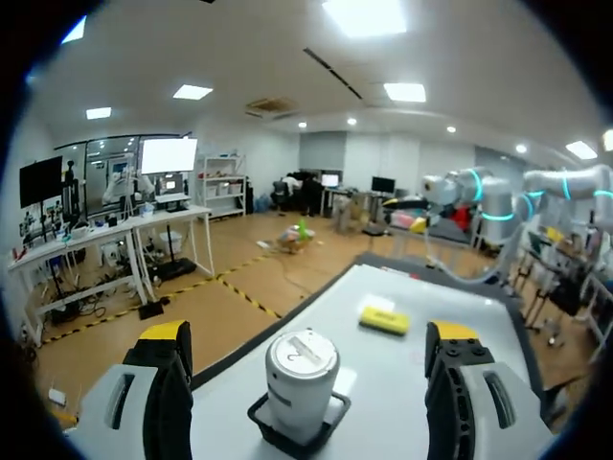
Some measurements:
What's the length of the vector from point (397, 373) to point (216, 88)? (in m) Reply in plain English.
I get 3.94 m.
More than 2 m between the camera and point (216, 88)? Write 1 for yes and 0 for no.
1
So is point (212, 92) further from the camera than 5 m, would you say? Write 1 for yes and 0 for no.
0
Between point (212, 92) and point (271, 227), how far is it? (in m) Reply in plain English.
My estimate is 2.90 m.
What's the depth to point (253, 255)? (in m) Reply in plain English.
2.65 m.
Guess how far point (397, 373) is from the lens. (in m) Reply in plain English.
Maybe 0.28 m.
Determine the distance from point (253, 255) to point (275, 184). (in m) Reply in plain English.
Best guess: 3.15 m.
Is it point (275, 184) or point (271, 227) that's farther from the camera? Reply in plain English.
Farther: point (275, 184)
